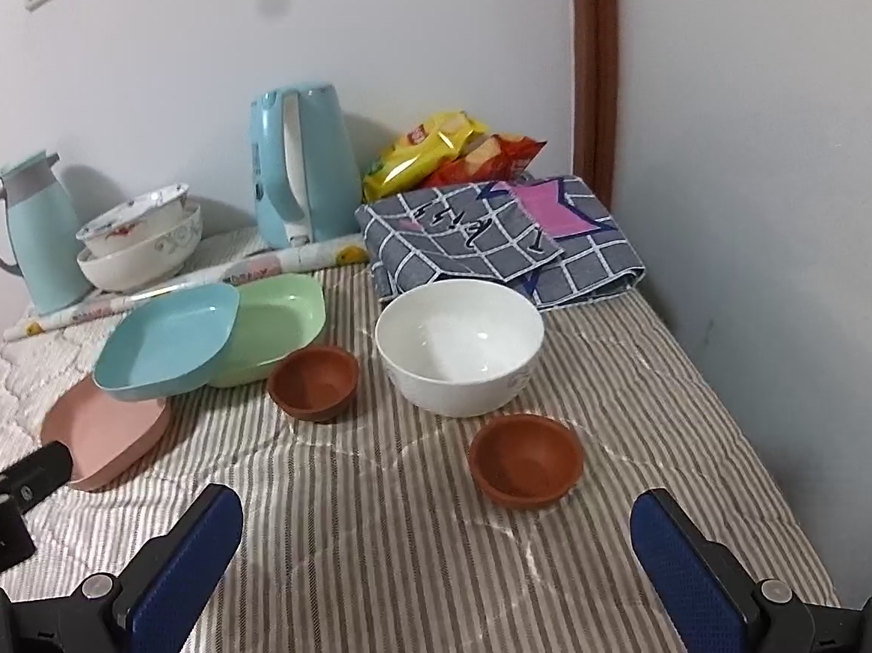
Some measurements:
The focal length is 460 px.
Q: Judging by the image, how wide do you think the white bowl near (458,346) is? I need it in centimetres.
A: 11.7 cm
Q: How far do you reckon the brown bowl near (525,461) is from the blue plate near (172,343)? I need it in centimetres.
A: 33.1 cm
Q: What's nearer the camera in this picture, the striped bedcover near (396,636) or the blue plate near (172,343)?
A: the striped bedcover
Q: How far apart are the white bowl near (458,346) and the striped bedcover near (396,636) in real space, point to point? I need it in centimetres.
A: 22.5 cm
